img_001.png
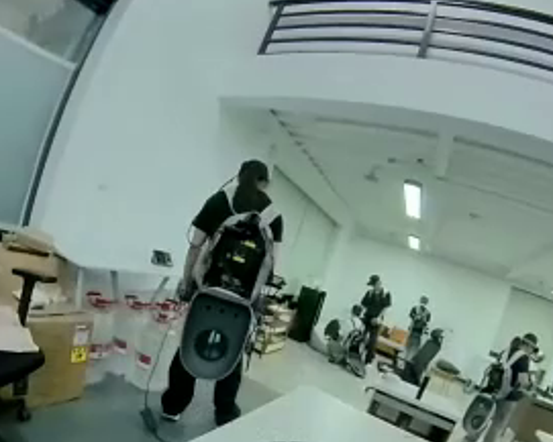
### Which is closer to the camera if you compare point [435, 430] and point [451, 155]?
Point [435, 430].

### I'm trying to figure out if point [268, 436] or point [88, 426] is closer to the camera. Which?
Point [268, 436].

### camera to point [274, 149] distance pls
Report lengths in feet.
12.1 feet.

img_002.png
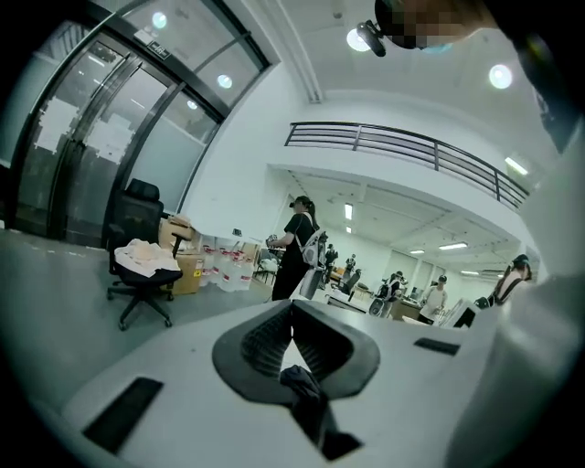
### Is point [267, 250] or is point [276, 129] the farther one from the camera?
Point [267, 250].

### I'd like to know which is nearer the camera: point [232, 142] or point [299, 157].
Point [232, 142].

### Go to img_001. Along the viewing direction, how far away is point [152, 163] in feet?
7.8 feet.

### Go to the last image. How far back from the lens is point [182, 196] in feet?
5.8 feet.

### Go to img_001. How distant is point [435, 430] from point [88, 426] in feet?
6.8 feet.

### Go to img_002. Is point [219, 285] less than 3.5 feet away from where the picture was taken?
No.

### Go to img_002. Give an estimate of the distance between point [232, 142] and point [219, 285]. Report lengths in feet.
7.3 feet.

